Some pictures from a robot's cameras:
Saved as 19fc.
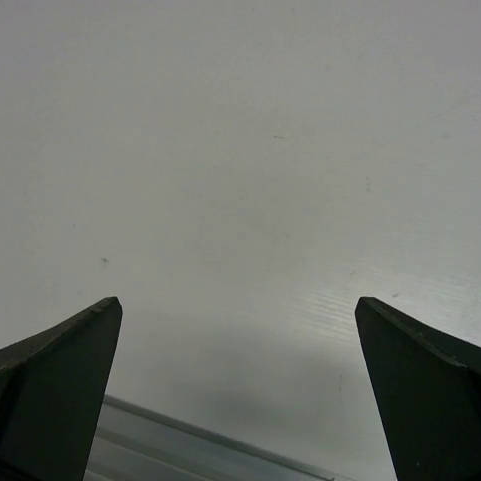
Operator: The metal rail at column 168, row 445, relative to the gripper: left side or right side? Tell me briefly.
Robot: My answer: left.
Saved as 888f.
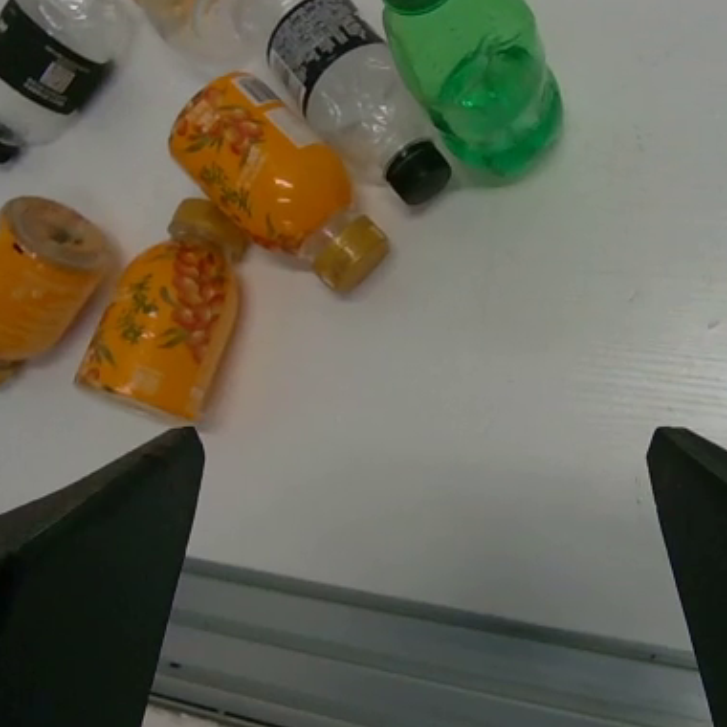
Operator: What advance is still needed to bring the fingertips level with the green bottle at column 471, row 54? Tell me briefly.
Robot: About 18.3 cm, forward only.
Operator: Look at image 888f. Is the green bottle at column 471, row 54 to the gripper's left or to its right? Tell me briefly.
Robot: Right for the green bottle at column 471, row 54.
